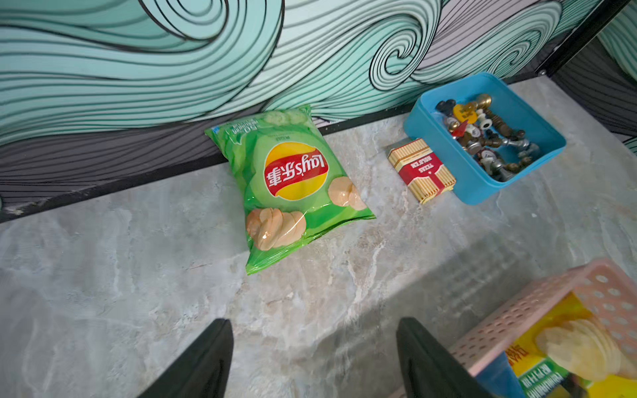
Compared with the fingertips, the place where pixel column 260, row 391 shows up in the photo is lower.
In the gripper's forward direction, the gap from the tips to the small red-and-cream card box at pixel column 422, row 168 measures 27.9 centimetres.
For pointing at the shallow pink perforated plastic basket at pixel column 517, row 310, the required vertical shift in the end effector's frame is down.
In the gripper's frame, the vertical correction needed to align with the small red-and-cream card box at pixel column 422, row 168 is 2.8 centimetres down.
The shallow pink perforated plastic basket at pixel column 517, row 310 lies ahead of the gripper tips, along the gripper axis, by 11.2 centimetres.
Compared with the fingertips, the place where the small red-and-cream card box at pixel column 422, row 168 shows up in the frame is higher.
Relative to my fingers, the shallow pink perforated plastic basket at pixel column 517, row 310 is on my right.
